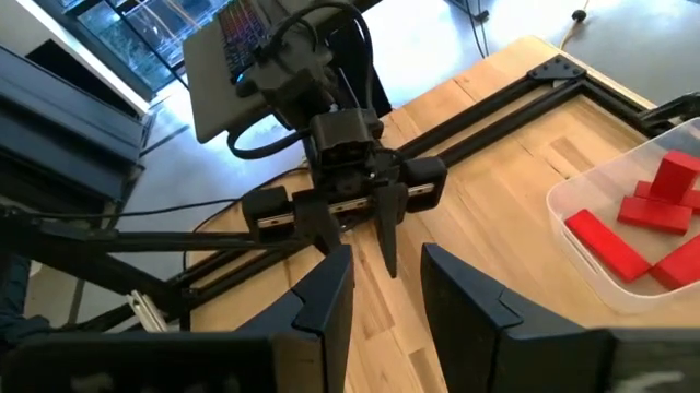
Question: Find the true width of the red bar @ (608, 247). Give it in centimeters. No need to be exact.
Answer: 3 cm

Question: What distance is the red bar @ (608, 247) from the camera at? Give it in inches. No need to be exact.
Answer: 15 in

